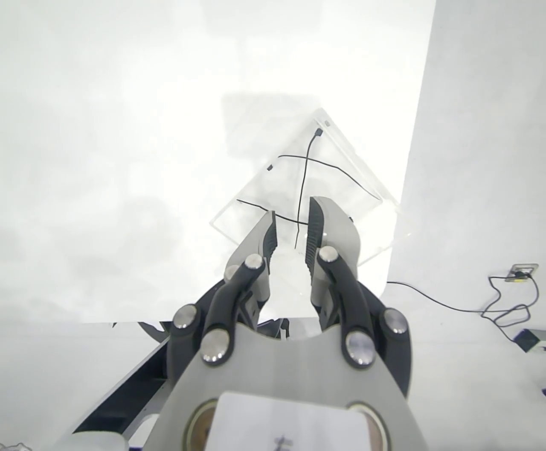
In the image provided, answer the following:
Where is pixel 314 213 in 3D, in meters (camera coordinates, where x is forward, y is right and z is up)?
(0.112, 0.015, -0.001)

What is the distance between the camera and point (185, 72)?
12.4 centimetres

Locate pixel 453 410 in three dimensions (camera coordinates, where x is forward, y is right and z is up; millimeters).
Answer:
(1600, 1394, -1690)

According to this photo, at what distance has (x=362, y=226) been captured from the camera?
6.53 inches

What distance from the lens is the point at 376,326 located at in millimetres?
66

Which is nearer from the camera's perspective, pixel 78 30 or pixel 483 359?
pixel 78 30

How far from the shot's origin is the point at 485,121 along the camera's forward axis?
78.1cm

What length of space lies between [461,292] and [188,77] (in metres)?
1.540

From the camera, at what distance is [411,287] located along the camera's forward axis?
43.35 inches

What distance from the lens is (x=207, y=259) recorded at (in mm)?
189

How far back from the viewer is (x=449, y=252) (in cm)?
100.7

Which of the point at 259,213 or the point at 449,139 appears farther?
the point at 449,139

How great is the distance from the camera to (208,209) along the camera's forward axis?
16.6 centimetres

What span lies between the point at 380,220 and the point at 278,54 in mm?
143

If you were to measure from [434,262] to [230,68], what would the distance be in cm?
128.2

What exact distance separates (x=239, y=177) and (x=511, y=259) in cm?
150.1

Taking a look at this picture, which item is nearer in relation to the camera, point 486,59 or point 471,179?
point 486,59
